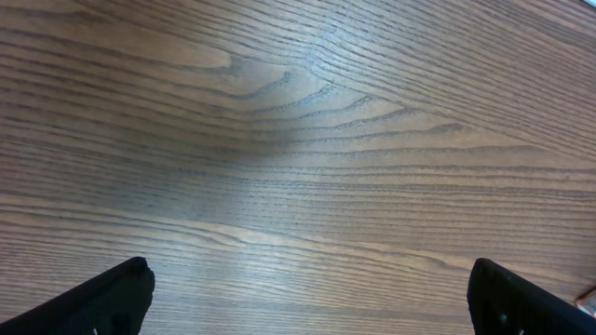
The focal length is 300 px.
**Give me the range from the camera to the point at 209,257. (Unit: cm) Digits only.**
23.9

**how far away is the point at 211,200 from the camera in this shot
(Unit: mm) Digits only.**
222

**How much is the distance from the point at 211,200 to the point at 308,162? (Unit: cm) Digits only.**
7.7

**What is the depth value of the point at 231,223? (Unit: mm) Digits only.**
232

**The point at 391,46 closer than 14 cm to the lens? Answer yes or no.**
No.

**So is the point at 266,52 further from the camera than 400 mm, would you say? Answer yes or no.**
No.

